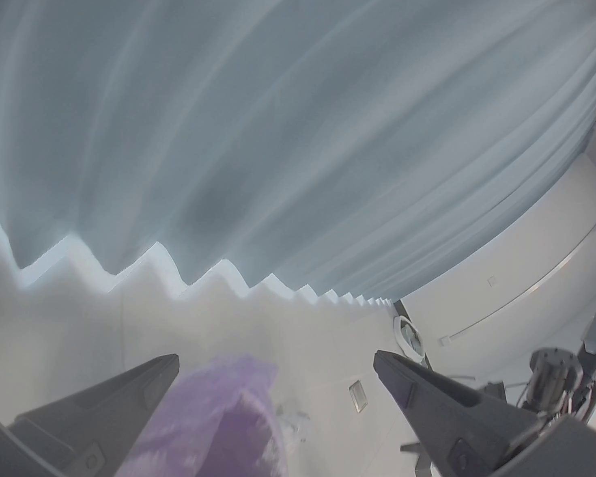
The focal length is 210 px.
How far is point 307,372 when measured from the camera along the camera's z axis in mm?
640

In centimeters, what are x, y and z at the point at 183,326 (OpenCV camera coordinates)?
(-28.3, 21.9, 44.5)

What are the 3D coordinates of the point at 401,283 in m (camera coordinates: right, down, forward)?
(0.681, 0.283, 1.296)

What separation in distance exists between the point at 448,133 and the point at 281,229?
49.7cm

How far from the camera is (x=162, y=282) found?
0.464 metres

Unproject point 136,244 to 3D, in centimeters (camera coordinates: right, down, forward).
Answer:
(-31.0, 0.8, 33.3)

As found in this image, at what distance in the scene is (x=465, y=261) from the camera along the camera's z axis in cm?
164.1

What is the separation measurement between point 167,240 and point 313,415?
67.6 cm

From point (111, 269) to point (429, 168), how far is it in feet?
2.553

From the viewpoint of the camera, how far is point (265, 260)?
0.635 meters

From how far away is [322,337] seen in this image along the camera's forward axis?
824mm

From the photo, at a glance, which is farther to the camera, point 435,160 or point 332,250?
point 332,250

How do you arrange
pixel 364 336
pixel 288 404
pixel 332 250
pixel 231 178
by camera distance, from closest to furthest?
pixel 231 178 < pixel 288 404 < pixel 332 250 < pixel 364 336

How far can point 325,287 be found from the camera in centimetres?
92.6

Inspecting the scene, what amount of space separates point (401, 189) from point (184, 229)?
56.1 cm

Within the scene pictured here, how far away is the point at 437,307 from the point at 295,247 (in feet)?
5.964

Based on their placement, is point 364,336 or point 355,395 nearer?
point 355,395

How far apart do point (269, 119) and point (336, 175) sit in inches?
8.94

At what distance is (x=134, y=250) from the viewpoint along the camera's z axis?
13.21 inches

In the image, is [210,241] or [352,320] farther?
[352,320]

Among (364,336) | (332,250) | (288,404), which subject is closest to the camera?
(288,404)

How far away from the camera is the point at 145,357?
1.034 ft

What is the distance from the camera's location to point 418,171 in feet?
1.629
